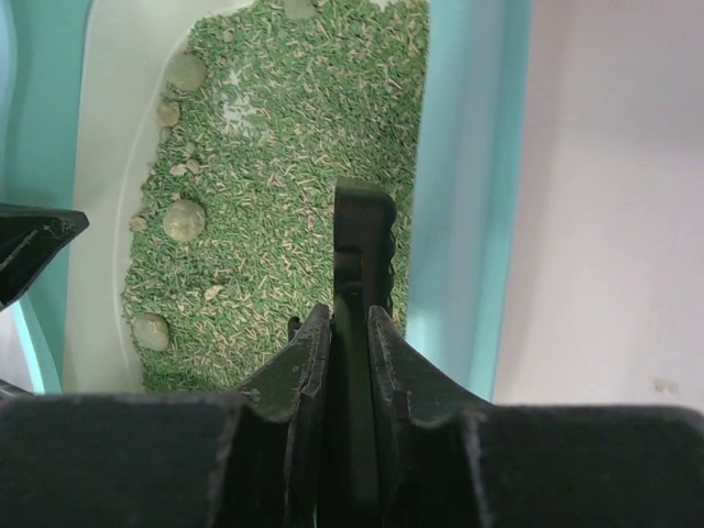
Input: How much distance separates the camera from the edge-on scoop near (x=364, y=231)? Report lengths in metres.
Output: 0.183 meters
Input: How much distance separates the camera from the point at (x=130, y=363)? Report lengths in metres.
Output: 0.411 meters
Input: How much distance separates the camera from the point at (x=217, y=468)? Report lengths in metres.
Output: 0.031 meters
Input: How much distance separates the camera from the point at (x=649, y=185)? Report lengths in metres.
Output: 0.281 meters
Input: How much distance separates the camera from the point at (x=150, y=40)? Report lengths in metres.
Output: 0.381 meters
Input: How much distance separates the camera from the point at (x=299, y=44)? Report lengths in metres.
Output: 0.345 meters
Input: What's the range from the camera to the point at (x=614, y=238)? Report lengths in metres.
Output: 0.285 meters
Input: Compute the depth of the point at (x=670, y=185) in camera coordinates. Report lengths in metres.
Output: 0.281 meters
